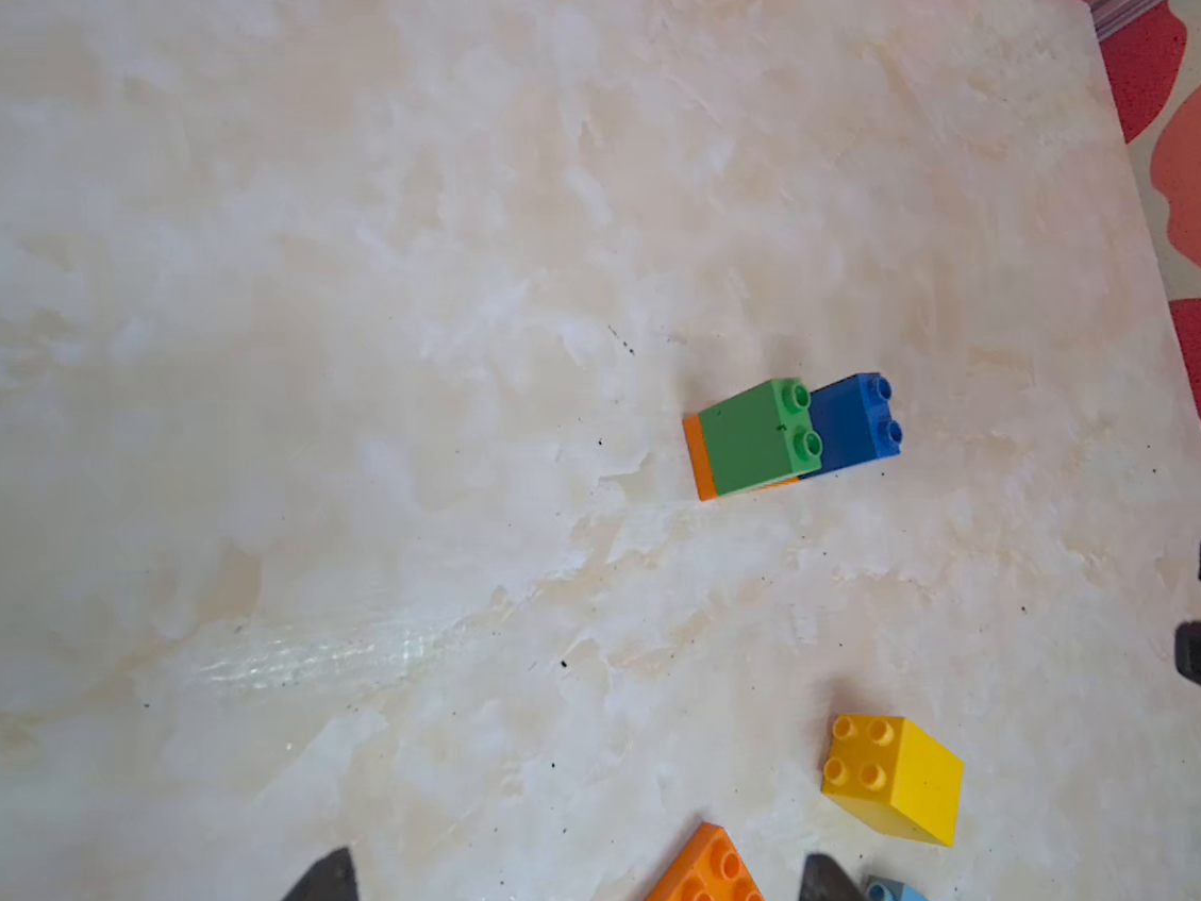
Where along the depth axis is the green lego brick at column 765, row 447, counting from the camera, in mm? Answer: 250
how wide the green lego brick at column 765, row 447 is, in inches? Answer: 1.6
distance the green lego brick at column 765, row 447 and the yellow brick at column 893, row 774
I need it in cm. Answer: 12.5
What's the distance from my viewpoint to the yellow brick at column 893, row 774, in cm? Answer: 26.4
